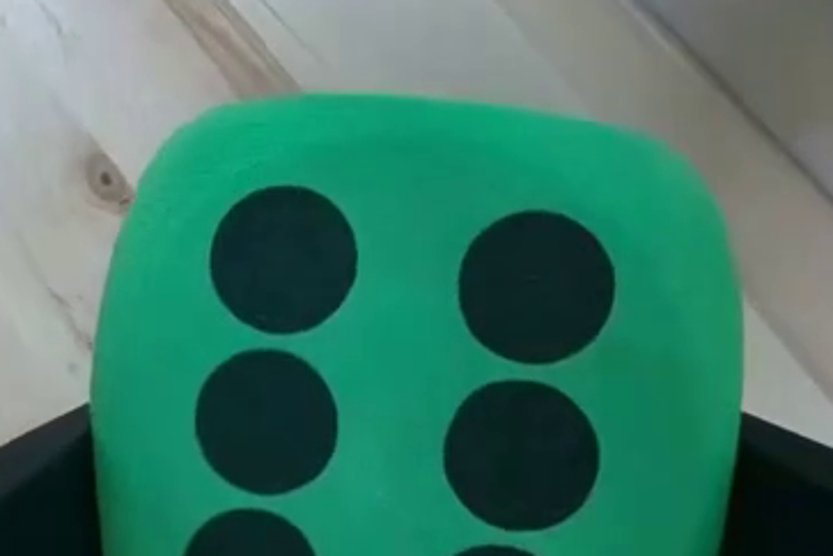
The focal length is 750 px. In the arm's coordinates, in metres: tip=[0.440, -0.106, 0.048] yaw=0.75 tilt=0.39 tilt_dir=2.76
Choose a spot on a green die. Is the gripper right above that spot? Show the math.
Green die: pixel (418, 384)
Going straight down, the gripper lands at: (405, 441)
Gap right in the picture ≈ 0.003 m
Gap up in the picture ≈ 0.011 m
Picture right, in the arm's axes = (cos(yaw), sin(yaw)) = (cos(0.75), sin(0.75)) = (0.732, 0.682)
Picture up, in the arm's axes = (-sin(yaw), cos(yaw)) = (-0.682, 0.732)
Move = gap right × picture right + gap up × picture up = 0.003 × (0.732, 0.682) + 0.011 × (-0.682, 0.732) = (-0.005, 0.010) m
New position = tip + move = (0.440, -0.106) + (-0.005, 0.010) = (0.435, -0.096) m
Distance to move = √((-0.005)² + 0.010²) = 0.011 m
Lined up (within 0.02 m)? 0.011 < 0.02, so yes
